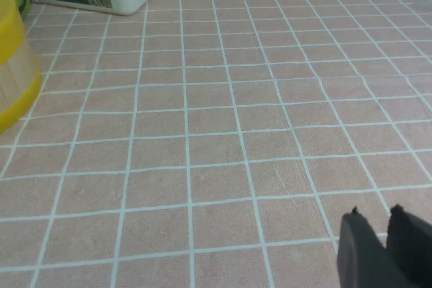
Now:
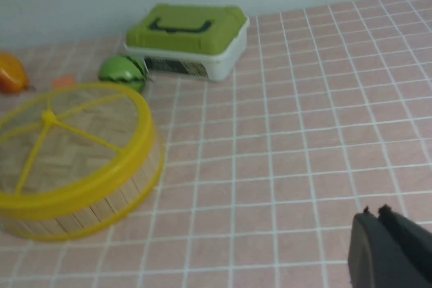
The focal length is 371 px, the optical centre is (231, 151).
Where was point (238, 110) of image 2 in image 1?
[148, 43]
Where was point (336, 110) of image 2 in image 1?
[265, 49]
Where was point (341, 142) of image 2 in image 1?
[271, 77]
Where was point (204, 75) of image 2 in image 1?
[107, 4]
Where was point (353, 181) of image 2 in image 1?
[286, 114]
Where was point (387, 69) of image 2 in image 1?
[319, 15]
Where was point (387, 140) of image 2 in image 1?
[324, 77]
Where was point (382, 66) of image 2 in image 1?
[314, 13]
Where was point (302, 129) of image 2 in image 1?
[225, 64]
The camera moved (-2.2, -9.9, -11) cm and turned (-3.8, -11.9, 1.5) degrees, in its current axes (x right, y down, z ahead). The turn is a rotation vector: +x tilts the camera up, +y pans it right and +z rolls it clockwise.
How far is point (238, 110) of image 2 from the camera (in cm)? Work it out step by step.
In image 1: (148, 43)
Lens distortion: small
With the camera's turn undone = (148, 43) rotated by (3.8, 11.9, -1.5) degrees = (222, 20)
Shift in y = 20 - 110 = -90 px
Pixels from centre = 20 - 151 = -131 px
Depth = (focal length * move down - pixels from centre * move ahead) / shift = (371 * (-9.9) - (-131) * (-11)) / (-90) = (-3672.9 - 1441) / (-90) = -5113.9 / (-90) = 56.8 cm
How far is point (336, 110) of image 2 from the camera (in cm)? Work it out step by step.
In image 1: (265, 49)
Lens distortion: small
With the camera's turn undone = (265, 49) rotated by (3.8, 11.9, -1.5) degrees = (344, 15)
Shift in y = 15 - 110 = -95 px
Pixels from centre = 15 - 151 = -136 px
Depth = (focal length * move down - pixels from centre * move ahead) / shift = (371 * (-9.9) - (-136) * (-11)) / (-95) = (-3672.9 - 1496) / (-95) = -5168.9 / (-95) = 54.4 cm
